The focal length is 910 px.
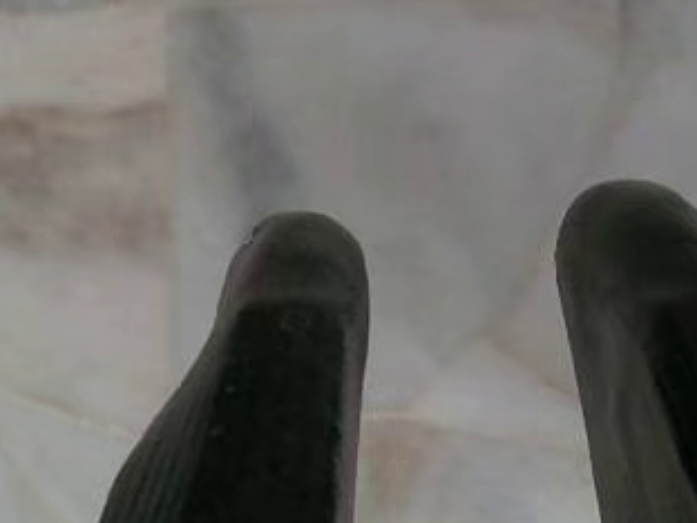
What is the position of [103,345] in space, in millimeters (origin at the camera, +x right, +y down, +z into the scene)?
(-184, 63, 703)

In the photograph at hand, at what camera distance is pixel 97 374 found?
704mm

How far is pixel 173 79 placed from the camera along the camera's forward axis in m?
0.69

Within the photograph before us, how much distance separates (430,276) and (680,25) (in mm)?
248

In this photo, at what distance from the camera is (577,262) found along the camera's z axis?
3.65 inches

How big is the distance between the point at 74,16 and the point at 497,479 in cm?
46.9

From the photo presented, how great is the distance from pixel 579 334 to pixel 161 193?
623mm

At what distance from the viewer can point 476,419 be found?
0.64 m

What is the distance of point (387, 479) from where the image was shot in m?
0.66

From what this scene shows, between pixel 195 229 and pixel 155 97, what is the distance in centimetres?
10.5

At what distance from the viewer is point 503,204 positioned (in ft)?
2.09

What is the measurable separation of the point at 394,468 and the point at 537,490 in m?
0.10

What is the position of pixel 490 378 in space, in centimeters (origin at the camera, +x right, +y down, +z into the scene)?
(10.0, 8.2, 64.2)

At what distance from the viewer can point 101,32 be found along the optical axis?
699 mm

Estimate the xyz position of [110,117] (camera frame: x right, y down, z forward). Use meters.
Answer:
(-0.180, -0.110, 0.699)

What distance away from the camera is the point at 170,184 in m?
0.69

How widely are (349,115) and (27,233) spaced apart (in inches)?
10.55

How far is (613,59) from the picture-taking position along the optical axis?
62.2 cm

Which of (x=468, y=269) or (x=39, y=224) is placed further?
(x=39, y=224)

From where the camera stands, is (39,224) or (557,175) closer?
(557,175)

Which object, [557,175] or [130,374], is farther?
[130,374]
